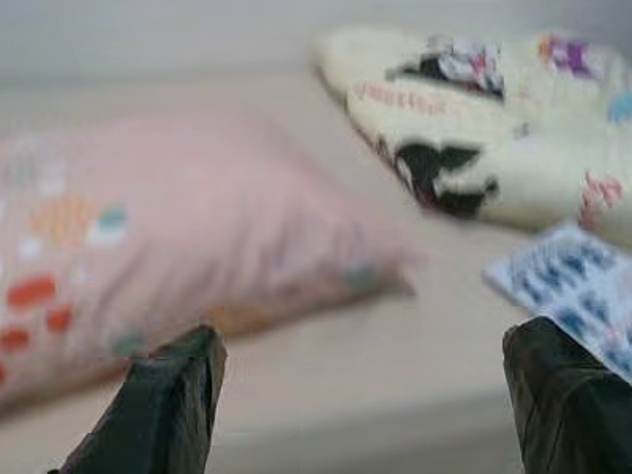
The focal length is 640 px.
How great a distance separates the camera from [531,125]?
3.354 ft

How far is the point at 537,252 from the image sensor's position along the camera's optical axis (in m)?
0.771

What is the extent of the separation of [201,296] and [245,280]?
0.045 meters

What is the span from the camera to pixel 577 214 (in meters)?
0.793

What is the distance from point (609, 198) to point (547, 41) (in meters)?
0.604

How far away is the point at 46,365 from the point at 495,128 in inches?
28.73

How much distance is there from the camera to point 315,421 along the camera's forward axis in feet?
1.909

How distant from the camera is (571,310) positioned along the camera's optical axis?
27.10 inches

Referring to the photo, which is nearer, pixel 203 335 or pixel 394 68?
pixel 203 335

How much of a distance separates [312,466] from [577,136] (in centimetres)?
56.9

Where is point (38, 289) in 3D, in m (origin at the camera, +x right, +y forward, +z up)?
(-0.238, 0.544, -0.046)

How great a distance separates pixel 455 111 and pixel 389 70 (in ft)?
0.588

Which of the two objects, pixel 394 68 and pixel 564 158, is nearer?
pixel 564 158

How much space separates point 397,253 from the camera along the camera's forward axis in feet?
2.216

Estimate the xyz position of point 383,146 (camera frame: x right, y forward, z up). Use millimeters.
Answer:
(99, 967, 133)

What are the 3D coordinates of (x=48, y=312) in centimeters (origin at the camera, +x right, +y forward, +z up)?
(-22.9, 54.1, -6.4)

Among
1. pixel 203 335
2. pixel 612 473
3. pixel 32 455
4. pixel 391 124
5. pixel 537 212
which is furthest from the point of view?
pixel 391 124

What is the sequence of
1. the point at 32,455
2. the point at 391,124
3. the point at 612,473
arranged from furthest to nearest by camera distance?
the point at 391,124 → the point at 32,455 → the point at 612,473

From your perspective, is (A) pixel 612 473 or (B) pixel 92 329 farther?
(B) pixel 92 329

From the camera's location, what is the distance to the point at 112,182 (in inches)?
25.11

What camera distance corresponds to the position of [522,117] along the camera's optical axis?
3.459 feet

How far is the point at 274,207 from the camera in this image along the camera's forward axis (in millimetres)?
649

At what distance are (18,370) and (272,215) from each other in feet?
0.892
